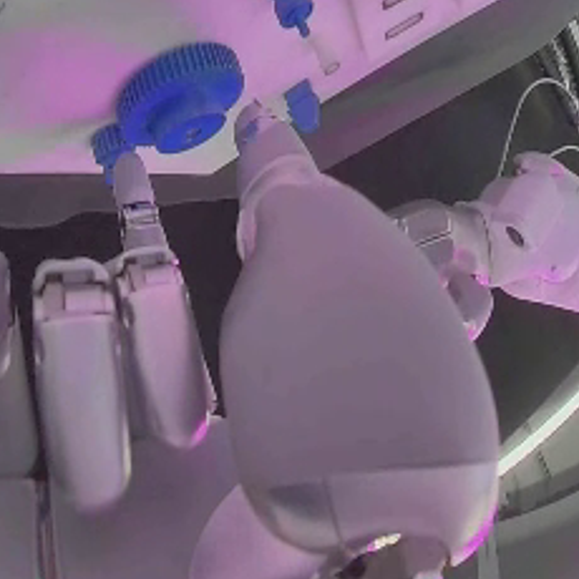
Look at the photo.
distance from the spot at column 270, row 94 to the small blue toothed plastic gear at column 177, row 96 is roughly 0.09 m
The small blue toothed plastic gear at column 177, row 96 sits 0.13 m from the camera.
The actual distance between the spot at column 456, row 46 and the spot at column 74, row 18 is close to 0.33 m.
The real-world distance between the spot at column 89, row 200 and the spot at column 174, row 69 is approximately 0.15 m.
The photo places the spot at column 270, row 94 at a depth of 0.20 m.
